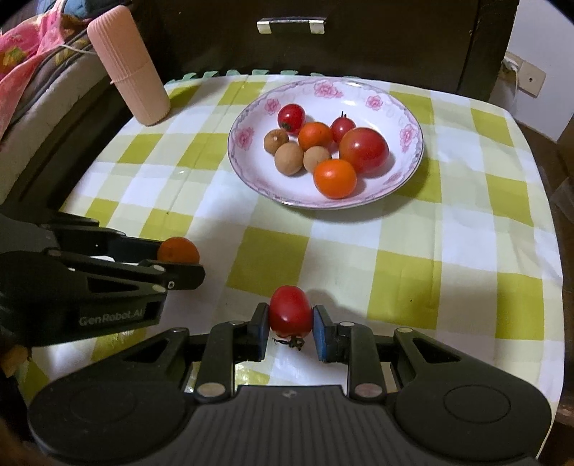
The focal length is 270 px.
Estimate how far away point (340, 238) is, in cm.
21.5
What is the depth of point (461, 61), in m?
0.218
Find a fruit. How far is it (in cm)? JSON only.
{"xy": [178, 250], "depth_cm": 17.7}
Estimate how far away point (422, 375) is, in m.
0.059
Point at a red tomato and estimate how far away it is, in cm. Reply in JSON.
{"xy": [290, 311], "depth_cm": 13.3}
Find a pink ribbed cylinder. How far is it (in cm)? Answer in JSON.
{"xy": [127, 68], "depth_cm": 22.5}
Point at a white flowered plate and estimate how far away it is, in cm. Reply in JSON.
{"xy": [412, 118], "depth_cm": 21.7}
